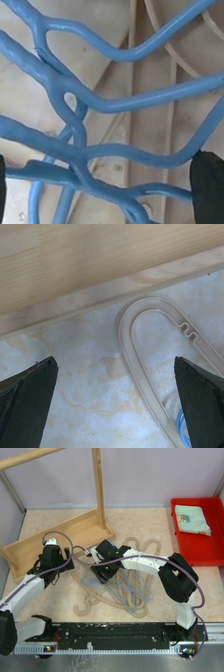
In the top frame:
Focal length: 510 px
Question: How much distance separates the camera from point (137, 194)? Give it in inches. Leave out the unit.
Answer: 6.8

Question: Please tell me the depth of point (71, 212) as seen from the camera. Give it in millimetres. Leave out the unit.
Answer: 205

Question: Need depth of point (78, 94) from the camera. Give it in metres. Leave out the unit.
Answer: 0.157

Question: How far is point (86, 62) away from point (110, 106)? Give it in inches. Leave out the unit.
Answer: 0.9

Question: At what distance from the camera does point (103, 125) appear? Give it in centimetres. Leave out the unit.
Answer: 18.5

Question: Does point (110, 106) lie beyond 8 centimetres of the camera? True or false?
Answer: True

